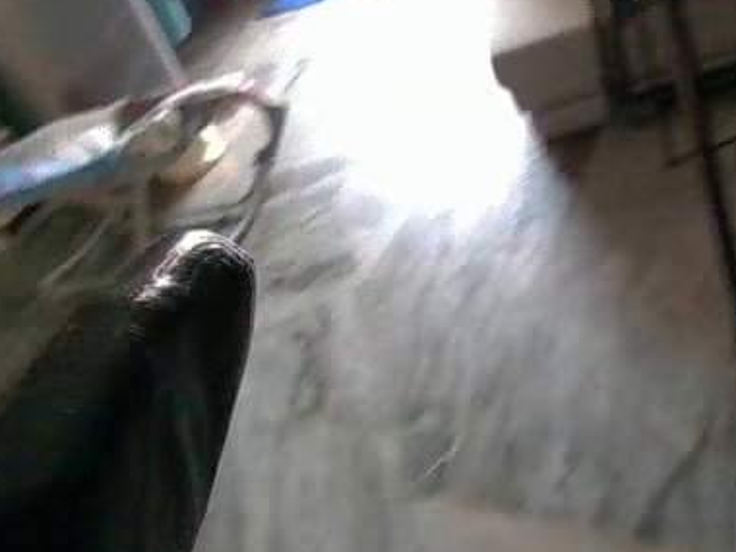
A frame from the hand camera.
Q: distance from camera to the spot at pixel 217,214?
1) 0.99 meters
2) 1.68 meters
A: 2
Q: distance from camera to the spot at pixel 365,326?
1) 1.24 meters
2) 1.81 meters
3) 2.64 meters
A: 1
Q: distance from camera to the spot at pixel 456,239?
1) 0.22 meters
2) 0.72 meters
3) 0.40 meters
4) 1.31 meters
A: 4
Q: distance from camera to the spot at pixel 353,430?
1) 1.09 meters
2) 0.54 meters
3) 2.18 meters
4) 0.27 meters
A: 1
